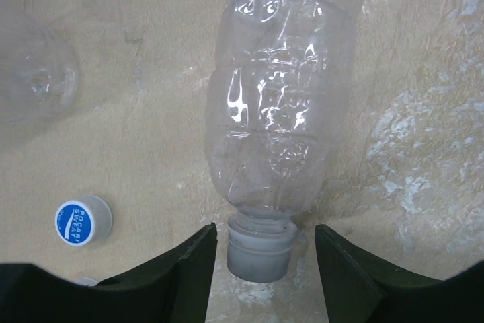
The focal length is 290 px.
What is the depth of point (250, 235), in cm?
12.8
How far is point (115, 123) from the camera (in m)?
0.185
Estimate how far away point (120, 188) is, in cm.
18.7
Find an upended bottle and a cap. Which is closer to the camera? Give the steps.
Upended bottle: at (278, 87), depth ≈ 12.9 cm
Cap: at (84, 218), depth ≈ 17.6 cm
Depths: 12.9 < 17.6
Closer: upended bottle
